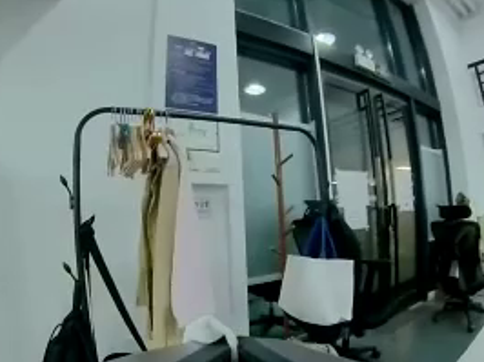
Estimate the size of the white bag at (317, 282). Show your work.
True size ≈ 29.1 cm
Edge pixels: (314, 325), (319, 259)
Apparent size = sqrt((319 - 314)^2 + (325 - 259)^2) = 66 px
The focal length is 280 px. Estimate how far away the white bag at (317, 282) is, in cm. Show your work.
Distance from the camera = focal length * true size / apparent size = 280 * 29.1 / 66 = 123.5 cm
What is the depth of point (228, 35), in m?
1.60
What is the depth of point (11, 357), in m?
1.00
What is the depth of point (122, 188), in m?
1.29
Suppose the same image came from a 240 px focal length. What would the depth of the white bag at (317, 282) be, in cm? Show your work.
Distance from the camera = focal length * true size / apparent size = 240 * 29.1 / 66 = 105.8 cm
